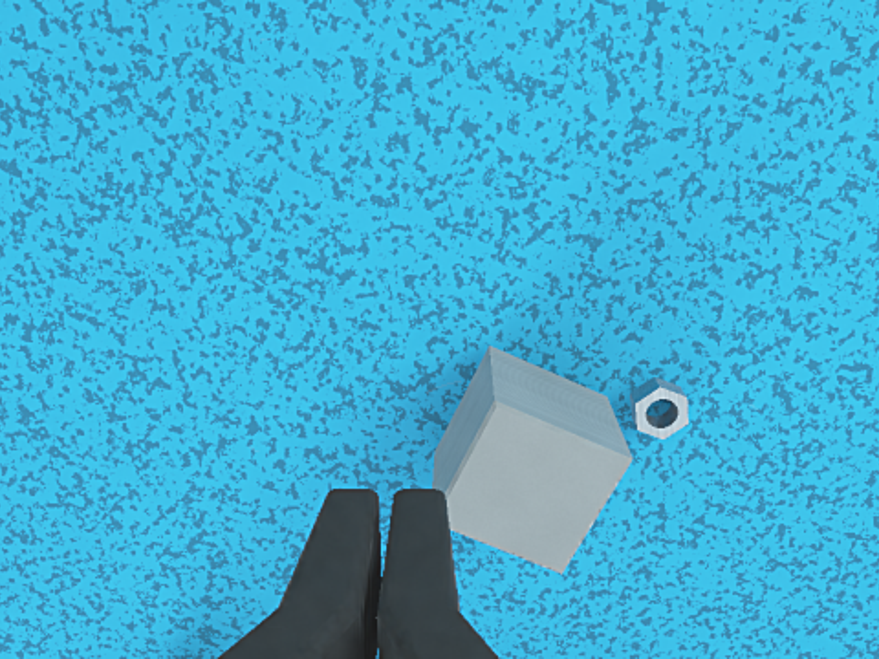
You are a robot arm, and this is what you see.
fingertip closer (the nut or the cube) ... The cube
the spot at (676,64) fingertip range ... 6 inches
